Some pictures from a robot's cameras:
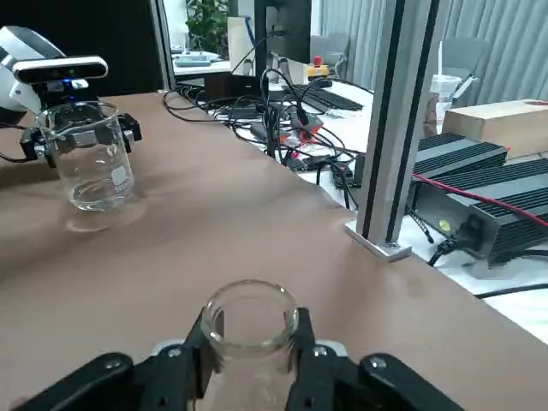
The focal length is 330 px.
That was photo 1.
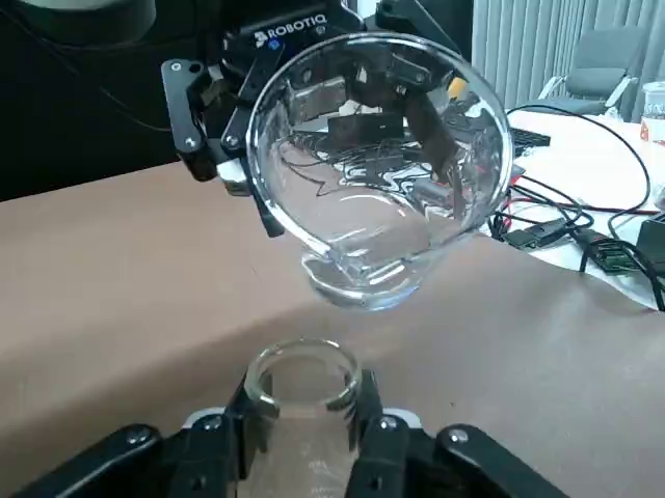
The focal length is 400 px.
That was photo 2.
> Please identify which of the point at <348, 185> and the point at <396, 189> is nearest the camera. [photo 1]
point at <396, 189>
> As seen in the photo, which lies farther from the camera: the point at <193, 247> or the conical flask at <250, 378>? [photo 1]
point at <193, 247>
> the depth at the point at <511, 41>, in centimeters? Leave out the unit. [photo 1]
309.5
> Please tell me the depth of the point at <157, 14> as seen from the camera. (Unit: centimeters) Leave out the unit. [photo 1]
120.8
